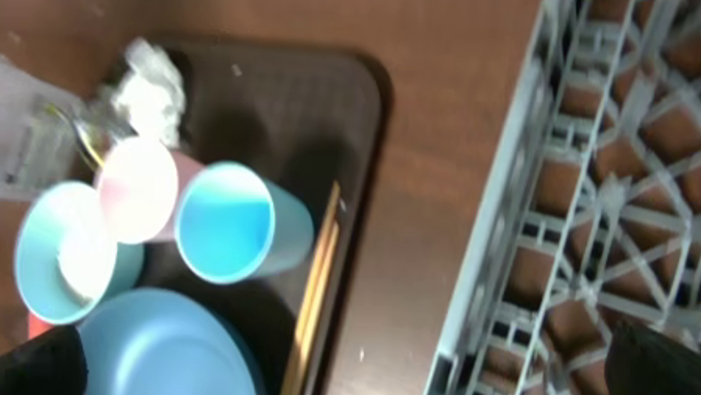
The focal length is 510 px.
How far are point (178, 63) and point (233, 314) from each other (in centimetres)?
24.2

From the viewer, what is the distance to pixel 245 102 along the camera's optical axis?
1.458 ft

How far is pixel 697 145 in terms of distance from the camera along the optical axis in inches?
12.07

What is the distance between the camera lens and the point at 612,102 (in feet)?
1.061

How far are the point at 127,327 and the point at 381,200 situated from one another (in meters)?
0.235

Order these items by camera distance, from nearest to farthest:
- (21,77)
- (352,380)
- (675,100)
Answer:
1. (675,100)
2. (352,380)
3. (21,77)

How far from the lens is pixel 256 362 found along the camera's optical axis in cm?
37.6

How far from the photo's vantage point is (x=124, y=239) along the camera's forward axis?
36.2 cm

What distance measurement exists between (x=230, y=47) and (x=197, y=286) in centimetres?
21.5

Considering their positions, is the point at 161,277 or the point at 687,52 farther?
the point at 161,277

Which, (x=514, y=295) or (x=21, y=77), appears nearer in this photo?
(x=514, y=295)

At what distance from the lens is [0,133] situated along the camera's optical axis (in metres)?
0.439

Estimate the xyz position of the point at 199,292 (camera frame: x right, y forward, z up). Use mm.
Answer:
(-128, 431, -80)

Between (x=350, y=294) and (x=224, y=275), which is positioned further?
(x=350, y=294)

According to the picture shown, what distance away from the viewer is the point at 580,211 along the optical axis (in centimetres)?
32.1

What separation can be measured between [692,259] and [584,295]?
6.3 cm

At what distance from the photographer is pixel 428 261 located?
367mm

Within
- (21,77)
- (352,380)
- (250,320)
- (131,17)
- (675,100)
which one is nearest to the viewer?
(675,100)

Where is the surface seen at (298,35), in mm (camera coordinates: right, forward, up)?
(-45, 437, 142)

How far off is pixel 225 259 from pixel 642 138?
0.286 m

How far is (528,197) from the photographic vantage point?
326 mm

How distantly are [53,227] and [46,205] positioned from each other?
2.4 cm

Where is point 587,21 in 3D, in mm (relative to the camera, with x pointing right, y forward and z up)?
(161, 339, 120)
